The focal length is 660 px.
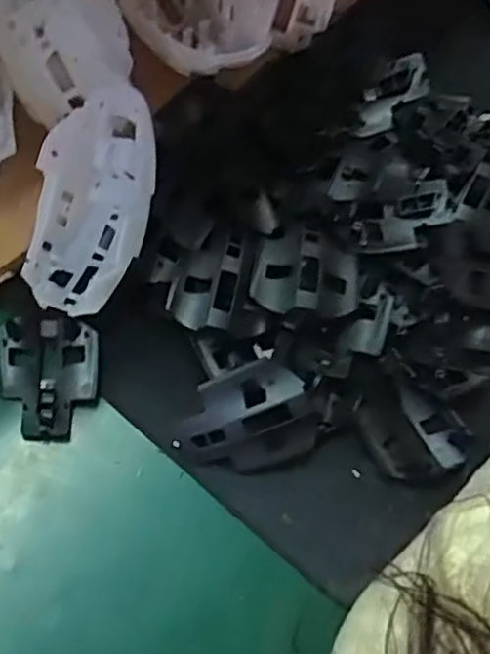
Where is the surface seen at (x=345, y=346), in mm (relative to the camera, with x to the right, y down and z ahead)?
(48, 11, 350)

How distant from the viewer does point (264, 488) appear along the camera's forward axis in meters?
0.338

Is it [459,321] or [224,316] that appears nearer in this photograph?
[224,316]

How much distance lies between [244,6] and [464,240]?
0.194m

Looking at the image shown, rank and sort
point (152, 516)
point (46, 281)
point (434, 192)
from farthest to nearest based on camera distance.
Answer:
point (434, 192), point (46, 281), point (152, 516)

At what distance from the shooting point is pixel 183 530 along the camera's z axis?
323mm

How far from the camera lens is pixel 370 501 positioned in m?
0.343

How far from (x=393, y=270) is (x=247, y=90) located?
0.146 metres

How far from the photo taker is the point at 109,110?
35.6 centimetres

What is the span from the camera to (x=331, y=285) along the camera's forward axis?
1.161ft

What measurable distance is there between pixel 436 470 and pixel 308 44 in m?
0.277

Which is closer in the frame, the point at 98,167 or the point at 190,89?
the point at 98,167

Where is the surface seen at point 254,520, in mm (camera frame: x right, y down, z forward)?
(5, 98, 331)

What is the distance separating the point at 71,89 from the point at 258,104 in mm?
113

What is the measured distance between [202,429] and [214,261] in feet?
0.293

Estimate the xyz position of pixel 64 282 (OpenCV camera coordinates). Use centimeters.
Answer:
(-9.9, -2.4, 36.1)

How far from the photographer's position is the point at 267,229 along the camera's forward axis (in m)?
0.378

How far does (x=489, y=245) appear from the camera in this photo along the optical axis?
40.8 centimetres

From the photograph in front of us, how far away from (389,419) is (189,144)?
0.189m

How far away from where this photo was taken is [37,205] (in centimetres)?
36.8

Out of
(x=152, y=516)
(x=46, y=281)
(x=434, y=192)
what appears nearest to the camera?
(x=152, y=516)

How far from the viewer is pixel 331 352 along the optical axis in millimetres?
345

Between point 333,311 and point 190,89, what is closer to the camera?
point 333,311
